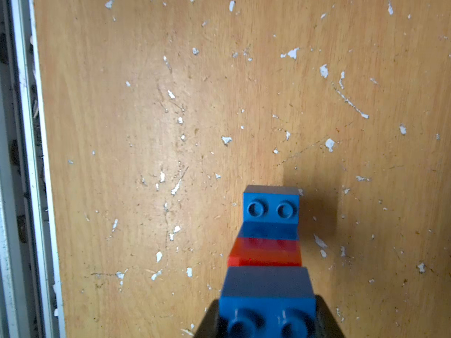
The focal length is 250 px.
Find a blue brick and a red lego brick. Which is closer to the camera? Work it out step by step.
Blue brick: at (268, 302), depth: about 7.7 cm
Red lego brick: at (253, 251), depth: about 10.5 cm
Comparison: 7.7 < 10.5
Closer to the camera: blue brick
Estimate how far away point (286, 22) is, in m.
0.168
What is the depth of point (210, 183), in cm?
19.4
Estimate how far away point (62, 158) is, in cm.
20.6
